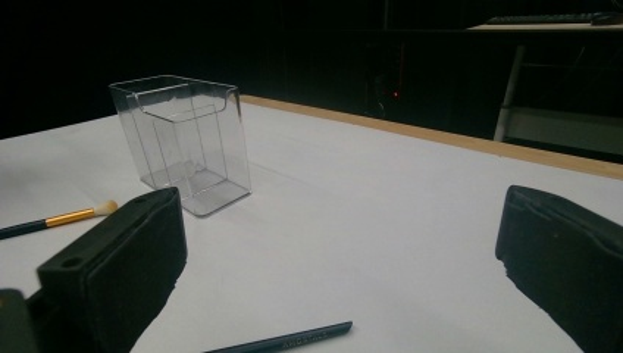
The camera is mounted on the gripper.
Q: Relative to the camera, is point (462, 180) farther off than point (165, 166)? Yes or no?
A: Yes
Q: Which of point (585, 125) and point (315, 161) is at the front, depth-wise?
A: point (315, 161)
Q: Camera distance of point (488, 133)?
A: 157.9 centimetres or so.
